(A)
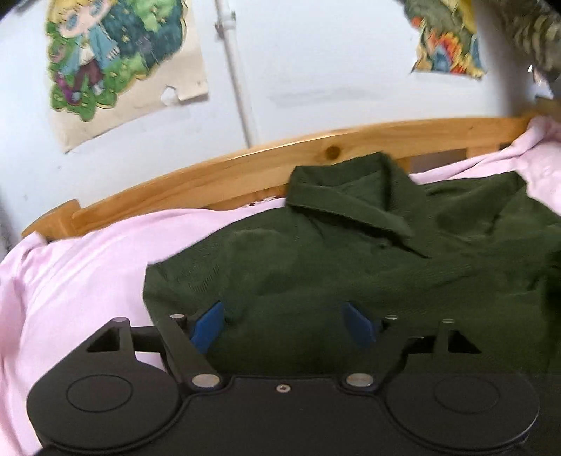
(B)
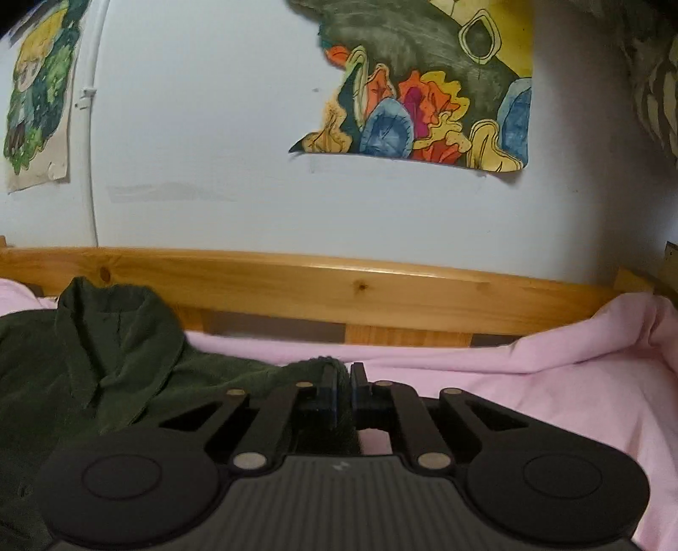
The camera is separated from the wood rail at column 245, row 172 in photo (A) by 32.6 centimeters.
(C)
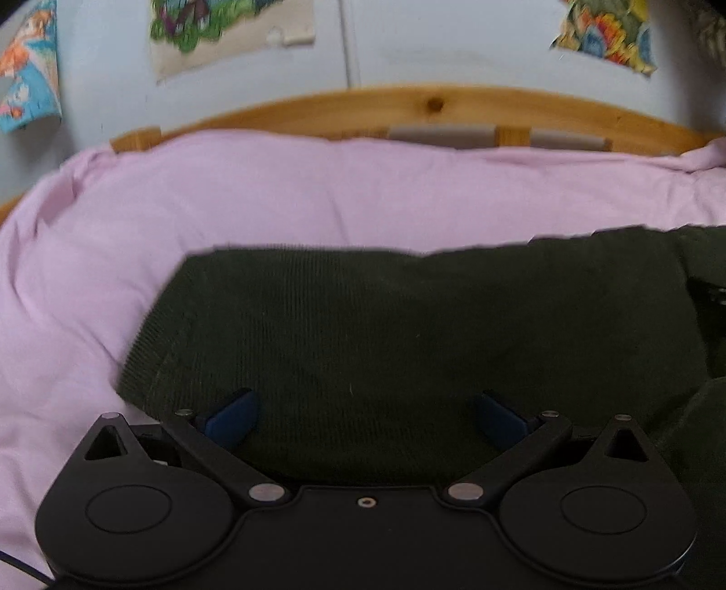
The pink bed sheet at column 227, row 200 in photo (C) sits 24.3 centimeters from the camera.
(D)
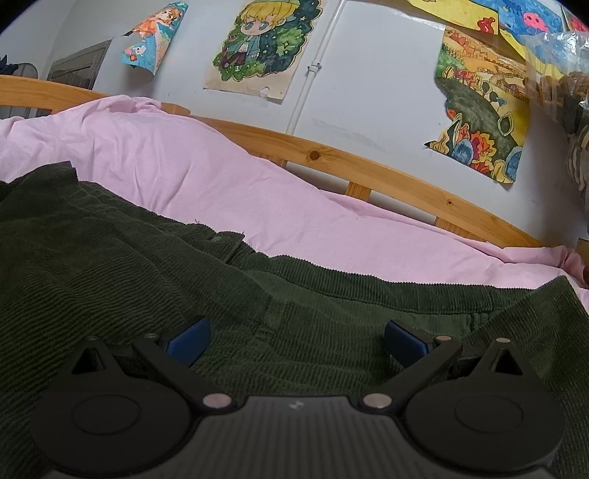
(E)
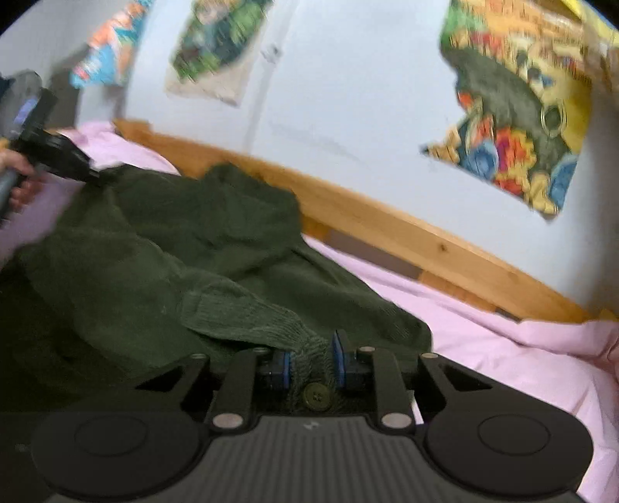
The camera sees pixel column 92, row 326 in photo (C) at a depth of 13.4 centimeters.
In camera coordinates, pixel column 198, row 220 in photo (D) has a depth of 33.1 centimeters.
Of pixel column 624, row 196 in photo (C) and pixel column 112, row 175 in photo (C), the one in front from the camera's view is pixel column 112, row 175 in photo (C).
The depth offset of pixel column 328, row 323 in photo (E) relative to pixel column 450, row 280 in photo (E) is -4.8 centimeters.
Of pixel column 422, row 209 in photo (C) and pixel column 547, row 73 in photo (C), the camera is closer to pixel column 422, row 209 in photo (C).
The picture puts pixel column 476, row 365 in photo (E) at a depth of 27.0 centimeters.
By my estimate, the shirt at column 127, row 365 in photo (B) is 24.7 centimeters from the camera.
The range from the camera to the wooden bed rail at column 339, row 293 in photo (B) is 26.8 centimeters.
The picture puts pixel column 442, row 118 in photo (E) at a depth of 35.9 centimeters.
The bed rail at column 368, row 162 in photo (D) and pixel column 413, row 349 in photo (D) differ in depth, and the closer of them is pixel column 413, row 349 in photo (D).
